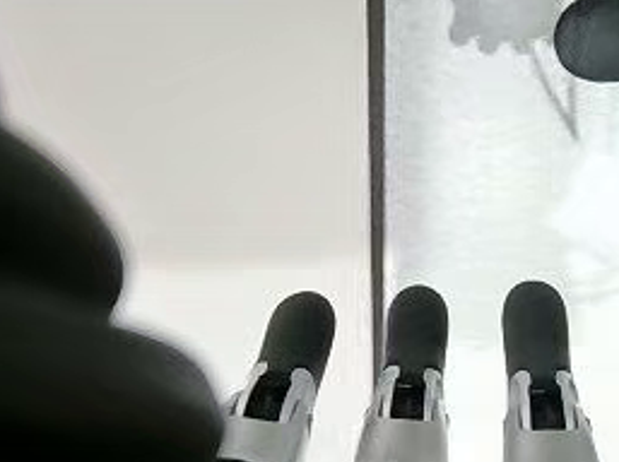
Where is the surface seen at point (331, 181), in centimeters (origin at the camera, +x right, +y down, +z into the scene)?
(1.4, -3.0, 44.6)

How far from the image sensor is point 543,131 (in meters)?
0.533

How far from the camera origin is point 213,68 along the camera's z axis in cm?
34.5

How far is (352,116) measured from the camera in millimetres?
468

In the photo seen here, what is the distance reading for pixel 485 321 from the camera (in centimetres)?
57.5

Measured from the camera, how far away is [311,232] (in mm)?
431

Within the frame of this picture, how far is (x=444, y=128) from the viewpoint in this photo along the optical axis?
56.1 cm

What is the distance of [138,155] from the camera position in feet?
1.000

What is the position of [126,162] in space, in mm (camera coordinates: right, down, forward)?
(-71, -26, 299)

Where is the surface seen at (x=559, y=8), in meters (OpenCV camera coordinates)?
(0.180, -0.160, 0.514)

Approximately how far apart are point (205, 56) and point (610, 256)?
34.7 centimetres

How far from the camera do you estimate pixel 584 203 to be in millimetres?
529

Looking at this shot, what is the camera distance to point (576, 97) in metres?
0.520

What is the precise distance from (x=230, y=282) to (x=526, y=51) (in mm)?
304
